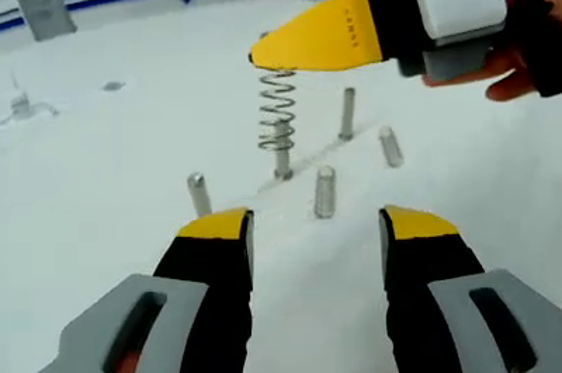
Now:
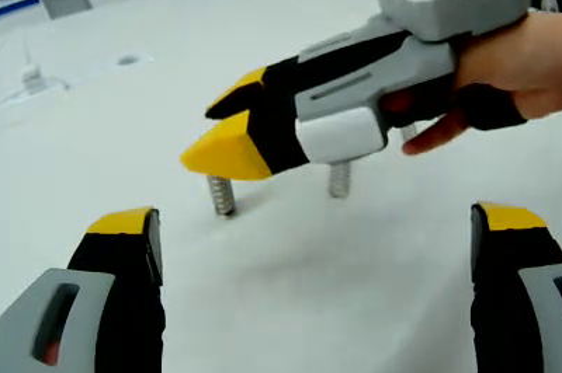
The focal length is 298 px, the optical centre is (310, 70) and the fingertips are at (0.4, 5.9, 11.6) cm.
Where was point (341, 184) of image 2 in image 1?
[325, 203]
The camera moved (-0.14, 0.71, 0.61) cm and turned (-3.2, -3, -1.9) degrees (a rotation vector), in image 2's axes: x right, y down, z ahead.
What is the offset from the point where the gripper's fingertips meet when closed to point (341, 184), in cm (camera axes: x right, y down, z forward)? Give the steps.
In image 1: (325, 203)
Lens distortion: small
With the camera's turn undone = (325, 203) rotated by (3.2, 3, 1.9) degrees = (336, 185)
Parallax in x = 336 - 341 = -5 px, too small to triangulate
Depth: about 21.7 cm
Right of the camera: about 2.4 cm
Down from the camera: about 8.8 cm
Offset = (right, down, depth) - fingertips = (2.4, 8.8, 21.7) - (0.4, 5.9, 11.6) = (2.0, 2.9, 10.1) cm
Between the fingers? no
